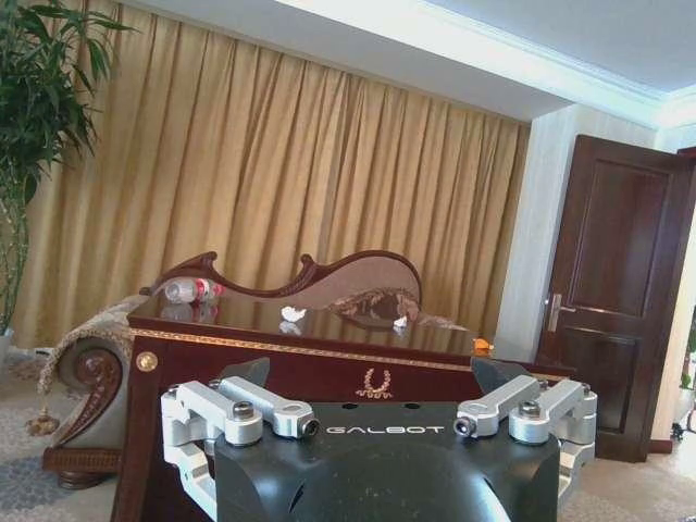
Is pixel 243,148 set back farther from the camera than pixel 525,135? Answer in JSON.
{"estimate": false}

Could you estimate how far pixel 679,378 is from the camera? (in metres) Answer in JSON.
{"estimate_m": 3.00}

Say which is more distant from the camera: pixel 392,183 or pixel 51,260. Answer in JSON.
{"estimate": "pixel 392,183"}

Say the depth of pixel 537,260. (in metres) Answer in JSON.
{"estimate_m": 2.89}

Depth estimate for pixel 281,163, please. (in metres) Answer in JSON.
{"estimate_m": 3.08}

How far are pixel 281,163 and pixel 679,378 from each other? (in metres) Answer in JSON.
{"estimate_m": 3.20}

